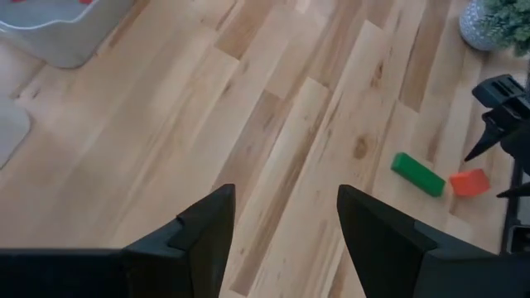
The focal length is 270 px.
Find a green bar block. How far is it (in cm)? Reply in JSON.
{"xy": [407, 166], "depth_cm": 35.7}
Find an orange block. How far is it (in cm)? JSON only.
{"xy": [469, 182], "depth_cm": 35.9}
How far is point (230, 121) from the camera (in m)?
0.325
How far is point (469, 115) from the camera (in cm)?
42.2
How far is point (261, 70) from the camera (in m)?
0.350
